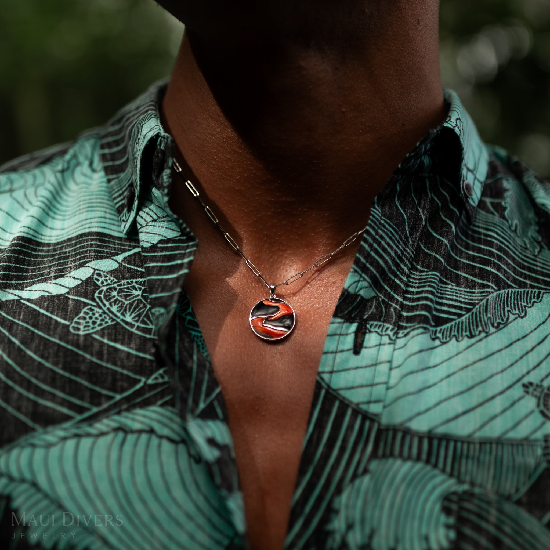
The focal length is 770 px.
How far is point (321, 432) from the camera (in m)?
0.303
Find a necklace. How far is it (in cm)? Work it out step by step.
Location: (272, 307)
Opposite edges: (175, 160), (295, 323)
Size in the image = sqrt((295 - 175)^2 + (323 - 160)^2) = 202 px
True size ≈ 9.1 cm
Distance from the camera = focal length * true size / size in the image = 770 * 9.1 / 202 = 34.7 cm
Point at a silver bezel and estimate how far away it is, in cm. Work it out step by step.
Location: (265, 337)
Opposite edges: (250, 327), (295, 312)
Size in the image = sqrt((295 - 250)^2 + (327 - 312)^2) = 47 px
True size ≈ 2.1 cm
Distance from the camera = focal length * true size / size in the image = 770 * 2.1 / 47 = 34.4 cm
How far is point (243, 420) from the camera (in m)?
0.316
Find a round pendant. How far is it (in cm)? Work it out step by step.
Location: (272, 319)
Opposite edges: (249, 320), (295, 318)
Size in the image = sqrt((295 - 249)^2 + (320 - 318)^2) = 46 px
True size ≈ 2.0 cm
Distance from the camera = focal length * true size / size in the image = 770 * 2.0 / 46 = 33.5 cm
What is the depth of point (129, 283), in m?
0.331
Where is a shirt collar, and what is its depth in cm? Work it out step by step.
Location: (157, 148)
Opposite edges: (99, 151), (484, 145)
Size in the image = sqrt((484 - 99)^2 + (151 - 145)^2) = 385 px
True size ≈ 18.2 cm
Distance from the camera = focal length * true size / size in the image = 770 * 18.2 / 385 = 36.4 cm
